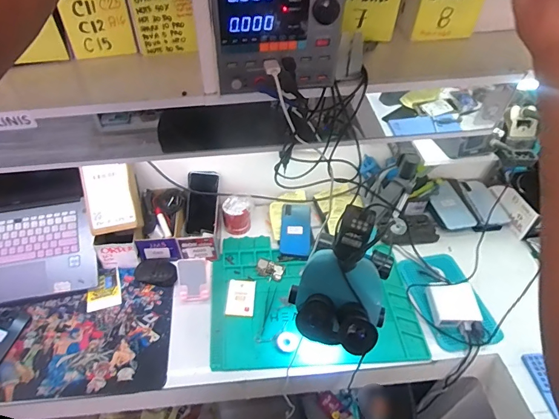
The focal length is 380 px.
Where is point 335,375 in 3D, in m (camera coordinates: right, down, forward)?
(0.119, 0.356, 0.840)

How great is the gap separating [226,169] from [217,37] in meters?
0.601

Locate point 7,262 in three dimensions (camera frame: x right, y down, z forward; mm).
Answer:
(-659, 128, 879)

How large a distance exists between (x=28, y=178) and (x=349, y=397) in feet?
3.722

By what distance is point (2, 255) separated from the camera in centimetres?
88.1

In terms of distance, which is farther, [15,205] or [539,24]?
[15,205]

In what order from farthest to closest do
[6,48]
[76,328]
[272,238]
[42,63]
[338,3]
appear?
1. [272,238]
2. [76,328]
3. [42,63]
4. [338,3]
5. [6,48]

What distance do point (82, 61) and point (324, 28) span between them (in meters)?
0.375

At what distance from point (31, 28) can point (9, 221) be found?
2.842 feet

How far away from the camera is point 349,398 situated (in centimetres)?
121.2

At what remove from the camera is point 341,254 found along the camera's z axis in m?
0.570

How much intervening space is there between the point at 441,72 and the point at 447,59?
0.071ft

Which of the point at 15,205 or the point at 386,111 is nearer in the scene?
the point at 15,205

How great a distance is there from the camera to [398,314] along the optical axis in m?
0.883

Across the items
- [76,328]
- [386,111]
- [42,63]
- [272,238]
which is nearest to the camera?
[42,63]

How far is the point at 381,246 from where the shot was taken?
101.2 cm

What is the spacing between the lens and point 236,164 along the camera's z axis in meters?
1.026

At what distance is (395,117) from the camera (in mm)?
1326

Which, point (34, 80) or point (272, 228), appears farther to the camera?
point (272, 228)

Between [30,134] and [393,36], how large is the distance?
1.885ft

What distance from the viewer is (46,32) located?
1.709 ft

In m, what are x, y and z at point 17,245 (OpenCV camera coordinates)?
(-0.641, 0.088, 0.891)

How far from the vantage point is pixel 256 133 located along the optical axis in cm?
88.5
